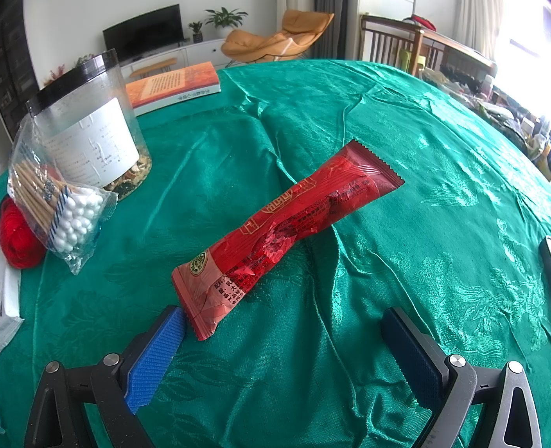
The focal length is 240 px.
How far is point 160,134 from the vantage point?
0.807 ft

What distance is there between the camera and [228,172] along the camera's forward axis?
18.8cm

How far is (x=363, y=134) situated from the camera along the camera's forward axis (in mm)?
226

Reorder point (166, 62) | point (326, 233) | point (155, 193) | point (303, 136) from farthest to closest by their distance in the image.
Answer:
point (166, 62), point (303, 136), point (155, 193), point (326, 233)

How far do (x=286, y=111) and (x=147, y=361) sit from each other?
26.8 cm

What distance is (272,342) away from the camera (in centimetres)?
10.4

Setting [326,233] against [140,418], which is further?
[326,233]

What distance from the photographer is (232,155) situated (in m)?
0.203

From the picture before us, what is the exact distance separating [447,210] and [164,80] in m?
0.445

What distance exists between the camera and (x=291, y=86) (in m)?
0.324

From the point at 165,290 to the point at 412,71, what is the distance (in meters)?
2.124

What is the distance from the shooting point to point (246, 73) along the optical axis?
38.8cm

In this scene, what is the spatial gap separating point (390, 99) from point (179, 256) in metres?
0.355

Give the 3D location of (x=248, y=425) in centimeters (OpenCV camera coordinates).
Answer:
(-1.3, 8.7, 7.8)

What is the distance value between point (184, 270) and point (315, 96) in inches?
11.23

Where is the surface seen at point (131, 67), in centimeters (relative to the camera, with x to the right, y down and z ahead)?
(-152.5, -170.2, 183.1)

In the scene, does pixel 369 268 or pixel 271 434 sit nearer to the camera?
pixel 271 434

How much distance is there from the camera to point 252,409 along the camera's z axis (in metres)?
0.083

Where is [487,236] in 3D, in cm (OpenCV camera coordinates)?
(17.1, 0.6, 14.0)

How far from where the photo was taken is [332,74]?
0.383m

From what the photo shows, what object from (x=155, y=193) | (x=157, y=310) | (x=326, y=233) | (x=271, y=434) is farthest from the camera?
(x=155, y=193)

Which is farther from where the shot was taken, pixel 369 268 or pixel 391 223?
pixel 391 223

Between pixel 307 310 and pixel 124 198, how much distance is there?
0.563 ft
